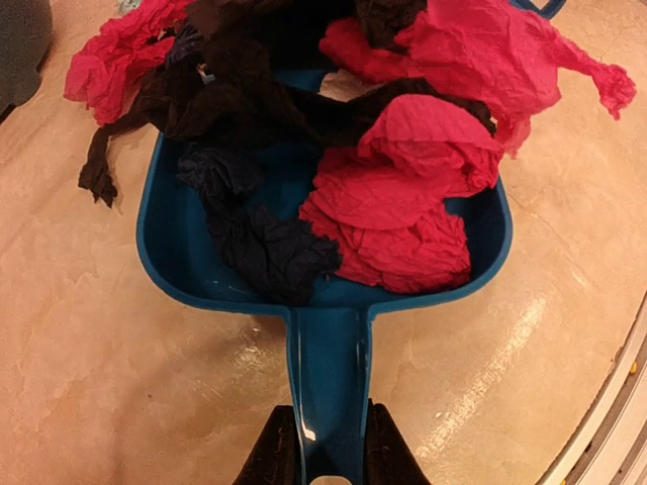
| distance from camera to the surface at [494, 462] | 0.121 m. |
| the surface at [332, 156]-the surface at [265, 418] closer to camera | The surface at [332, 156]. |
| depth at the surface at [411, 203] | 0.095 m. |
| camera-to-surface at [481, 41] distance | 0.076 m. |
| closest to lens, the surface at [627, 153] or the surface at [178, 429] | The surface at [178, 429]. |
